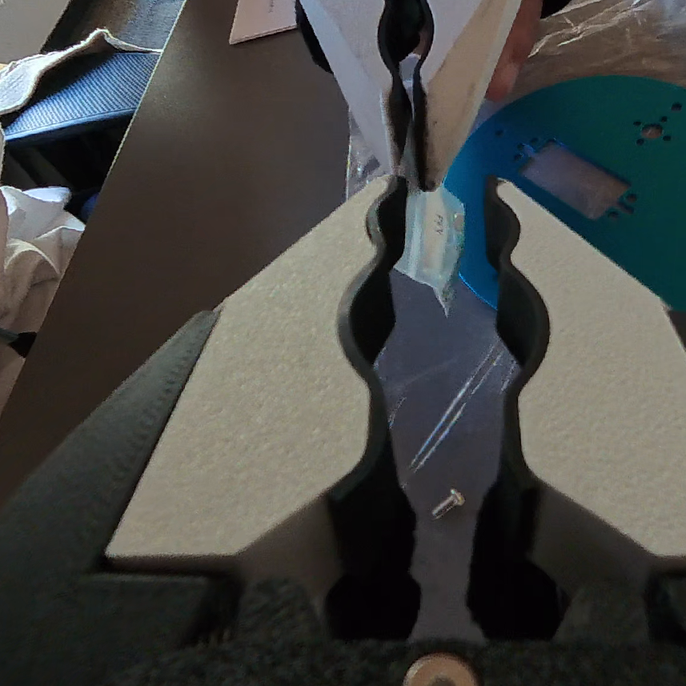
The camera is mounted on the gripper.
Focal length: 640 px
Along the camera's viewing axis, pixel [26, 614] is 7 centimeters out.
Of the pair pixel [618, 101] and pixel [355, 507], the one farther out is pixel [618, 101].
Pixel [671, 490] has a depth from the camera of 7 centimeters.
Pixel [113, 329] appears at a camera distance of 29 centimeters.
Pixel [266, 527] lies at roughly 7 centimeters from the camera.
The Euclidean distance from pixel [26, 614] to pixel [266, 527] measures 2 centimeters.
